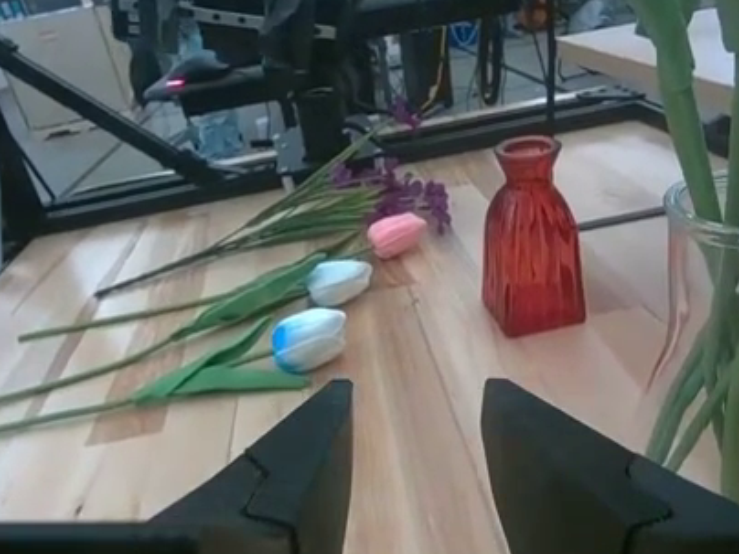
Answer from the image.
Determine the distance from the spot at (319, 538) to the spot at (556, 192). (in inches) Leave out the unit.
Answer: 12.3
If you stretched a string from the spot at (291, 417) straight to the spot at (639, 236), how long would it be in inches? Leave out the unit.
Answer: 17.0
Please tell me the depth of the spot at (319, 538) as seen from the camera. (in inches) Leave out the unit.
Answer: 2.7
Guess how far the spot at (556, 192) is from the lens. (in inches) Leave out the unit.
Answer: 13.7
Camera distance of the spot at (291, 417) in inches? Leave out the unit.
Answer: 3.4
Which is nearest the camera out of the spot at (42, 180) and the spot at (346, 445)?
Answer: spot at (346, 445)
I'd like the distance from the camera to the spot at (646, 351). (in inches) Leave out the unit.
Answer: 13.1
